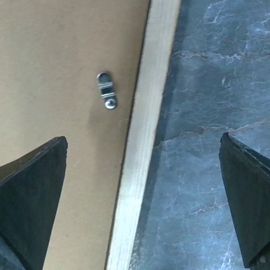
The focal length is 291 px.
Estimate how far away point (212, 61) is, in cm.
17.7
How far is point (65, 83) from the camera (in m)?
0.179
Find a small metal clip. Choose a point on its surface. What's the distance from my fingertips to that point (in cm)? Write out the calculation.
Where the fingertips would meet: pixel (142, 142), depth ≈ 15.0 cm
Small metal clip: pixel (107, 90), depth ≈ 18.1 cm
Forward = object depth - fingertip depth = 18.1 - 15.0 = 3.1 cm
Right of the fingertips ≈ -2.2 cm
Down from the fingertips ≈ -2.9 cm
Straight-line distance = sqrt(forward^2 + right^2 + down^2) = sqrt(3.1^2 + (-2.2)^2 + (-2.9)^2) = 4.8 cm
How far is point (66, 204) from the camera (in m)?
0.204
